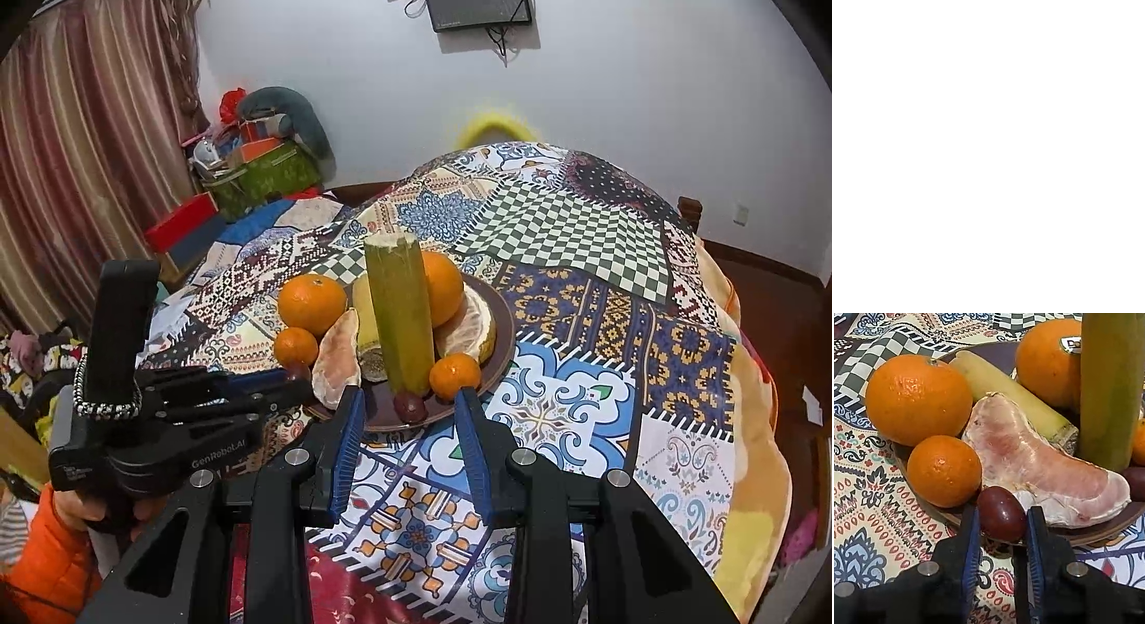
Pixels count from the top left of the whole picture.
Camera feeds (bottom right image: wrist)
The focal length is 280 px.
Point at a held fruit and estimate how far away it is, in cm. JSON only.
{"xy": [1001, 516], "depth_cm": 12.0}
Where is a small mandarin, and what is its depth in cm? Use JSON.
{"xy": [944, 470], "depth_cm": 12.4}
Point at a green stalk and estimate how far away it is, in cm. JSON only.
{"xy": [1110, 380], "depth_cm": 13.0}
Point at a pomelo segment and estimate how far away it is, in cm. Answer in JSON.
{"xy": [1042, 461], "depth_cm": 14.0}
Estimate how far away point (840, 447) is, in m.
0.158
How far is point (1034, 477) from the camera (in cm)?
13.6
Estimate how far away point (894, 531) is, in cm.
13.6
